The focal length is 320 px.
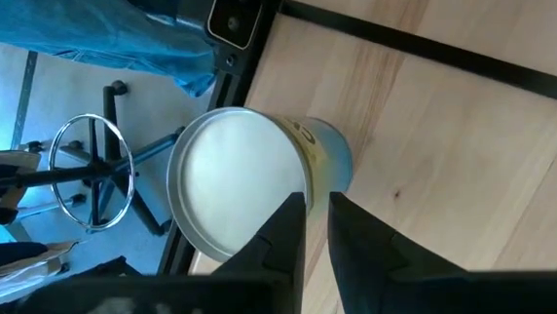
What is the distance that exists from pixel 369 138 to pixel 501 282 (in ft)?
0.567

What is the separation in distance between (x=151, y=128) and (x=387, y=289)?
4.486ft

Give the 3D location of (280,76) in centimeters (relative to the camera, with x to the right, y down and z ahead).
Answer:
(0.2, -5.8, 22.7)

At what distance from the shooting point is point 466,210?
180 millimetres

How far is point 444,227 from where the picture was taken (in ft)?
0.610

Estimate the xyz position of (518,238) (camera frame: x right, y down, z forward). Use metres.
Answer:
(0.134, 0.045, 0.170)

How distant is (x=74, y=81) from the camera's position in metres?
1.449

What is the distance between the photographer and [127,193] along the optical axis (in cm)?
120.8

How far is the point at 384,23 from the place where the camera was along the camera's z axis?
0.639 feet

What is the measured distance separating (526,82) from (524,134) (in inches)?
1.10

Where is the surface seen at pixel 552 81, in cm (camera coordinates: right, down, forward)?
(14.5, -4.0, 16.0)

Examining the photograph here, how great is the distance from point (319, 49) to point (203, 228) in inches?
5.49

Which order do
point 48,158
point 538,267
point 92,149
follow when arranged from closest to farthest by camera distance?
point 538,267, point 92,149, point 48,158

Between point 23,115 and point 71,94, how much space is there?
0.399 meters

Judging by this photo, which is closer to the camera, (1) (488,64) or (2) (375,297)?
(2) (375,297)

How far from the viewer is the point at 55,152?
128.4cm

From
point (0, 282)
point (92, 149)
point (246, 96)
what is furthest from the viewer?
point (92, 149)

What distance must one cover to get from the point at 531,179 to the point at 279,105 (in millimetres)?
158

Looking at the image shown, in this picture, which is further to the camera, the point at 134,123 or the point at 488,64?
the point at 134,123

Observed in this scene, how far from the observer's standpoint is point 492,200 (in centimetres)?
17.5

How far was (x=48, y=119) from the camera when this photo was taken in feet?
5.079

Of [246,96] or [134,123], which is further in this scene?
[134,123]

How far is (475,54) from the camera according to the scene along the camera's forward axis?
17.4cm
